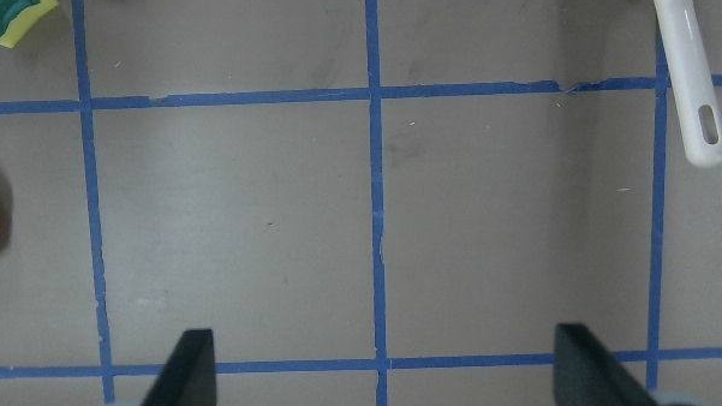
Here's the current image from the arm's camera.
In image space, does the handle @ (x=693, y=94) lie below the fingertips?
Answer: No.
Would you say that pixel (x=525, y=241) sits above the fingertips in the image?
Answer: Yes.
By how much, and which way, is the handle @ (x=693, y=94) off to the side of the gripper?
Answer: Roughly 233 millimetres to the right for the handle @ (x=693, y=94).
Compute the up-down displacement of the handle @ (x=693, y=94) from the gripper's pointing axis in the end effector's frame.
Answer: The handle @ (x=693, y=94) is 67 millimetres up.
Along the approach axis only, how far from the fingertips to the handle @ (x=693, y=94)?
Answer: Estimated 231 millimetres.
